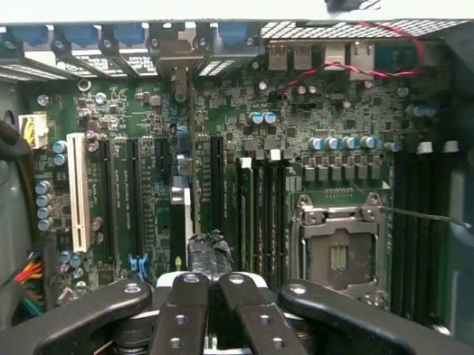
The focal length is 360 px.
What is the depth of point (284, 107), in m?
0.268
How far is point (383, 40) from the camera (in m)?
0.232
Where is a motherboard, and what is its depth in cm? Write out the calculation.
Pixel: (264, 165)
Endpoints: (35, 170), (393, 175)
Span in the image = √((393 − 35)² + (175 − 170)²) = 358 px
Physical span ≈ 27.4 cm
Depth = focal length × physical span / span in the image = 360 × 27.4 / 358 = 27.6 cm
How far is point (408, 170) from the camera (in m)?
0.274
